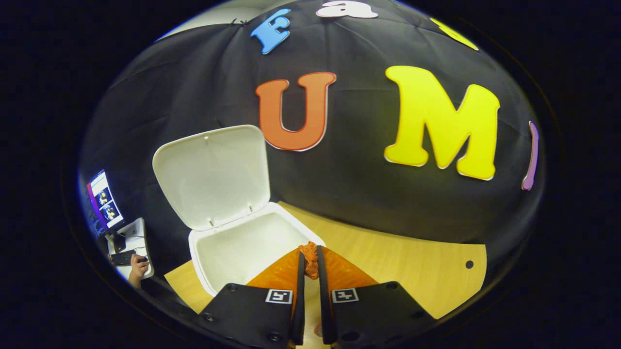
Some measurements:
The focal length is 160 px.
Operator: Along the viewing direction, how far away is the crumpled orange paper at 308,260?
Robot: approx. 11.7 centimetres
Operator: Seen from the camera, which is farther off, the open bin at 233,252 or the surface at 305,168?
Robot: the surface at 305,168
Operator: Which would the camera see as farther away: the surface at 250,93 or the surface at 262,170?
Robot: the surface at 250,93
